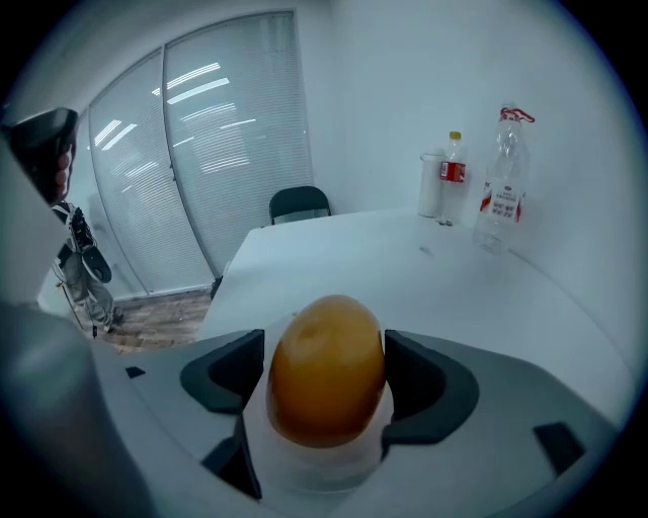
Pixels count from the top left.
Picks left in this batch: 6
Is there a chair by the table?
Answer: Yes, a dark one.
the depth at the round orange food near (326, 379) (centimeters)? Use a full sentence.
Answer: From the lens, the round orange food near (326, 379) is about 5 cm away.
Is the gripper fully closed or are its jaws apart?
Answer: Open, jaws apart around an object.
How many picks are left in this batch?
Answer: There are 6 picks left in this batch.
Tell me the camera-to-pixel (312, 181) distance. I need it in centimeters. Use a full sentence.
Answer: The depth of pixel (312, 181) is 117 cm.
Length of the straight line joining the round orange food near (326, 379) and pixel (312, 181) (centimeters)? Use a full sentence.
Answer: Going straight from the round orange food near (326, 379) to pixel (312, 181) covers 131 cm.
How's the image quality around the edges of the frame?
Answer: The corners are dark and the view is warped, like a fisheye lens.
